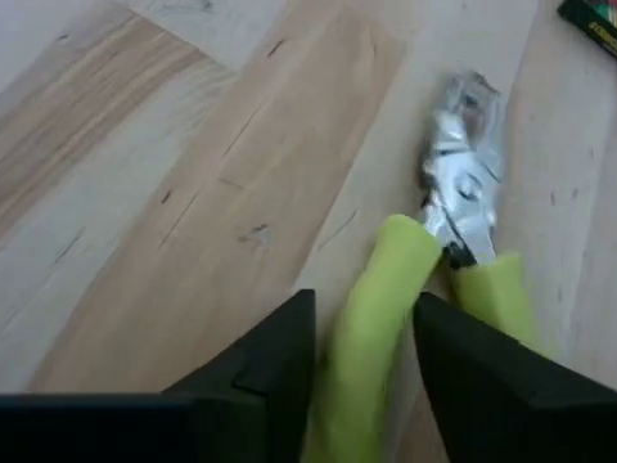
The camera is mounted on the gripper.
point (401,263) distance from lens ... 9.6 centimetres
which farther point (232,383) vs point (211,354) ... Point (211,354)
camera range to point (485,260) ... 10.1 centimetres
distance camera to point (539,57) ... 14.5 centimetres
